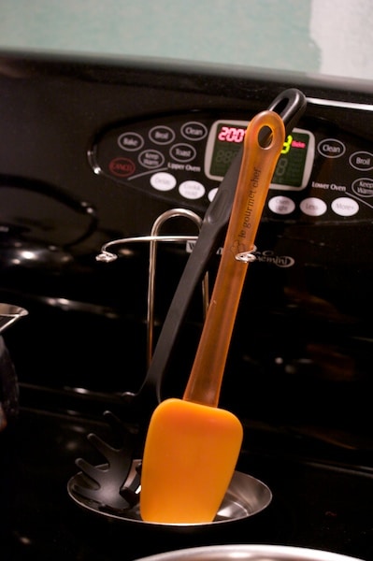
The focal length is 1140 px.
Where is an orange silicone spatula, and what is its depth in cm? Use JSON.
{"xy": [196, 417], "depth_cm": 84.4}
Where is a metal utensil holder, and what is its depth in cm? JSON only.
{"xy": [152, 263], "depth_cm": 96.5}
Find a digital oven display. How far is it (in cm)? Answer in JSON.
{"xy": [286, 163], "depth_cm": 96.3}
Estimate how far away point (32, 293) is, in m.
1.025
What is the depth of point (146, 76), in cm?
98.9
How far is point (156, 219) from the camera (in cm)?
98.0
